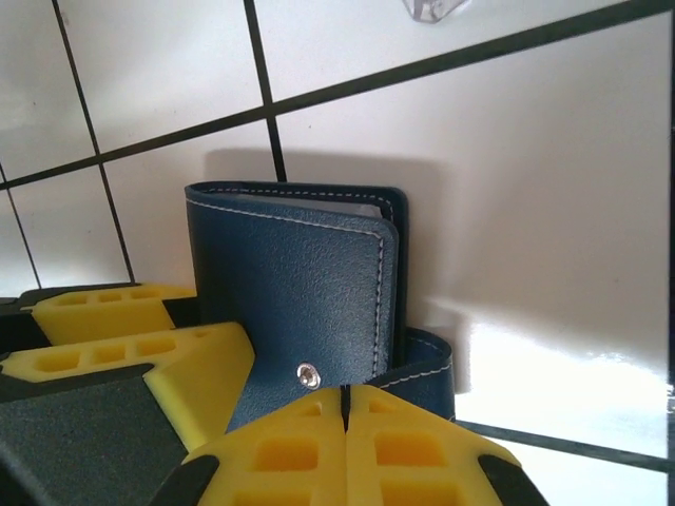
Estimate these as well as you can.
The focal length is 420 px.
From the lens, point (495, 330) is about 11 cm away.
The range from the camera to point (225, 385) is 12 cm.
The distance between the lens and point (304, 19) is 11 cm.
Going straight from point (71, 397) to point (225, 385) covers 4 cm.
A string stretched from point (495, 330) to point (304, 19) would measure 10 cm.
